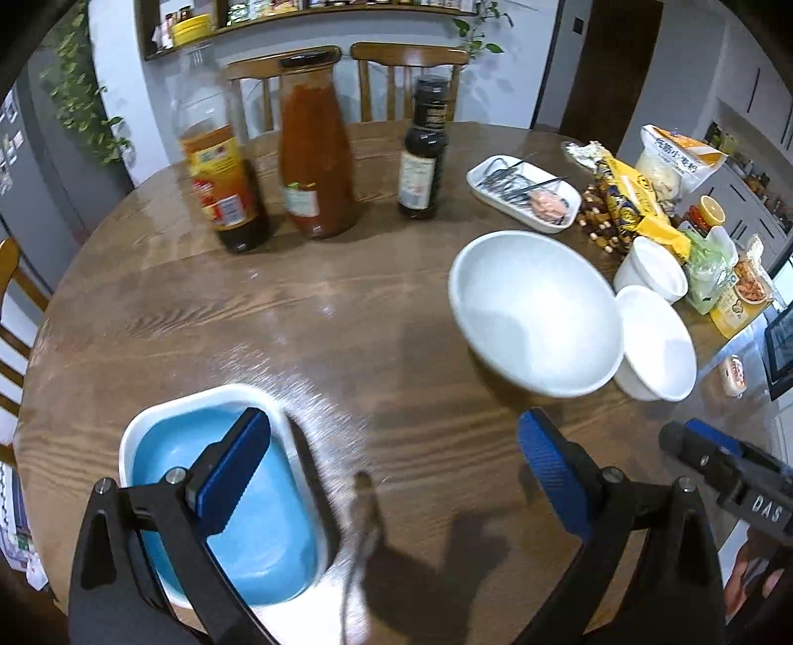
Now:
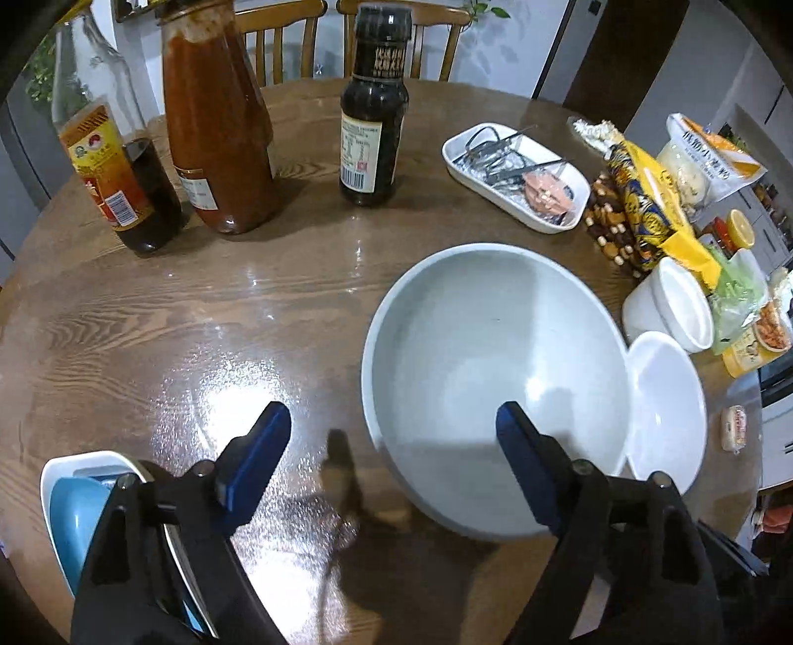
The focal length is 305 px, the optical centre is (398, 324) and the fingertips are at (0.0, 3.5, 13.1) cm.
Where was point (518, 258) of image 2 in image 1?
[533, 240]
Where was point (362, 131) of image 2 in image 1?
[420, 164]
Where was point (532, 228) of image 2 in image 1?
[539, 231]
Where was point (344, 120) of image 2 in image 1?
[405, 157]
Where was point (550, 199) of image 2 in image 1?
[551, 208]
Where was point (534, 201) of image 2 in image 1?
[538, 210]
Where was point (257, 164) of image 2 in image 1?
[342, 185]
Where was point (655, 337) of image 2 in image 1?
[637, 289]
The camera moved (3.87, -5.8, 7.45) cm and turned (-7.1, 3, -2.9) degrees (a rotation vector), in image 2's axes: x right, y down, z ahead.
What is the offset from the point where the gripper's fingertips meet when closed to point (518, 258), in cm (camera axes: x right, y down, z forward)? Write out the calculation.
Same point in image 1: (533, 240)
Lens distortion: too large to triangulate
Depth by eye ≈ 15.3 cm
Right of the camera ≈ 6.5 cm
Down from the camera ≈ -3.6 cm
From the fingertips = (right, down, depth) - fingertips = (6.5, -3.6, 15.3) - (0.0, 3.5, 13.1) = (6.5, -7.1, 2.2) cm
Would the fingertips close on that exact spot? no
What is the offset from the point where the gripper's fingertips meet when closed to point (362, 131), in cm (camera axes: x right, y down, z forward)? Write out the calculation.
Same point in image 1: (420, 164)
Lens distortion: too large to triangulate
Depth by eye ≈ 16.7 cm
Right of the camera ≈ -2.3 cm
Down from the camera ≈ -12.5 cm
From the fingertips = (right, down, depth) - fingertips = (-2.3, -12.5, 16.7) - (0.0, 3.5, 13.1) = (-2.3, -16.0, 3.6) cm
Would the fingertips close on that exact spot? no
